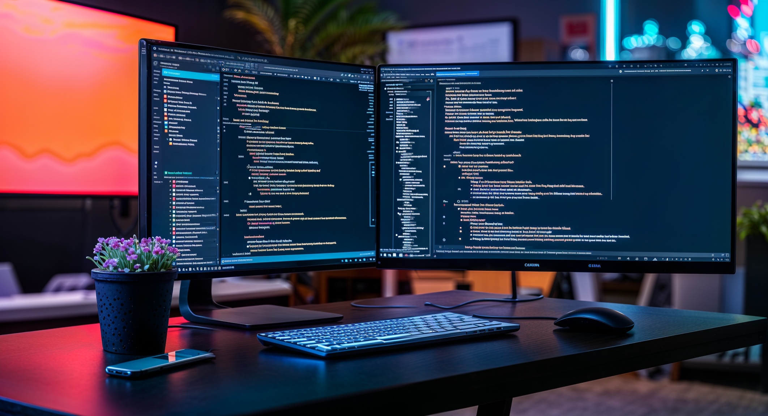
The breadth of the black perforated plant pot is about 0.12 metres.
The monitor stand at <242, 315> is at a depth of 1.65 metres.
The estimated depth of the wireless keyboard from the camera is 1.42 metres.
Along its longest axis, the curved computer monitor at <558, 167> measures 0.61 metres.
The estimated length of the smartphone on desk is 0.14 metres.
